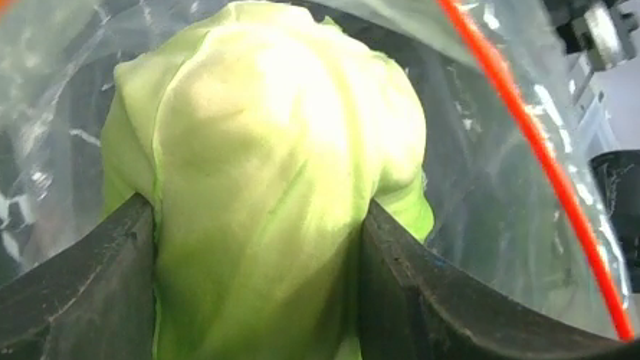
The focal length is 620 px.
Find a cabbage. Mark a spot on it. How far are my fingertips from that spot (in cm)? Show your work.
Where the fingertips would meet: pixel (256, 210), depth ≈ 14.9 cm
Cabbage: pixel (262, 136), depth ≈ 11.7 cm
Forward = object depth - fingertip depth = 11.7 - 14.9 = -3.2 cm
Right of the fingertips ≈ 0.2 cm
Down from the fingertips ≈ -1.8 cm
Straight-line distance = √(forward² + right² + down²) = √((-3.2)² + 0.2² + (-1.8)²) = 3.7 cm
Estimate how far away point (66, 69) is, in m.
0.29
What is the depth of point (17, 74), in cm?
27.9
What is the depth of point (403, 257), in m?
0.10
